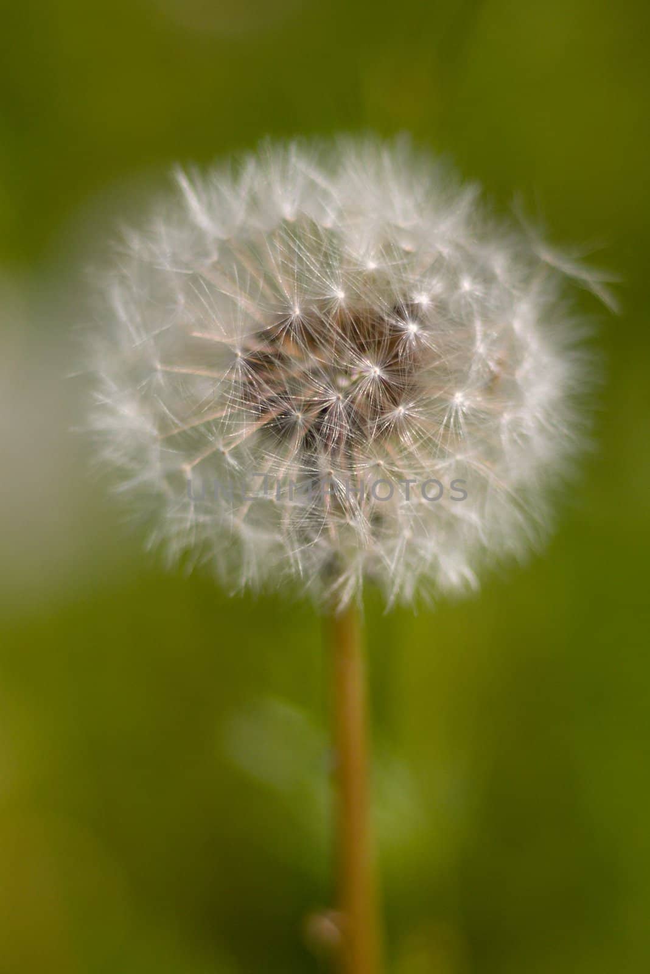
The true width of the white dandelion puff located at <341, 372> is 4.2 cm.
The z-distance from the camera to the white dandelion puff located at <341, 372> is 8.4 cm.
